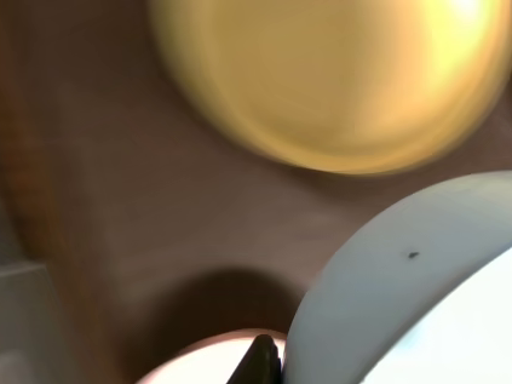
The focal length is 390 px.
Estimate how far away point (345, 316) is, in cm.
7.5
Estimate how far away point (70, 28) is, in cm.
21.9
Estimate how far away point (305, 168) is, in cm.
23.5
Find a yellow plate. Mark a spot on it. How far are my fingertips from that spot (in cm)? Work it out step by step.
Where the fingertips would meet: pixel (276, 357), depth ≈ 9.5 cm
Yellow plate: pixel (347, 84), depth ≈ 23.0 cm
Ahead = object depth - fingertip depth = 23.0 - 9.5 = 13.5 cm
Right of the fingertips ≈ 4.1 cm
Down from the fingertips ≈ -11.2 cm
Total distance = √(ahead² + right² + down²) = √(13.5² + 4.1² + (-11.2)²) = 18.0 cm
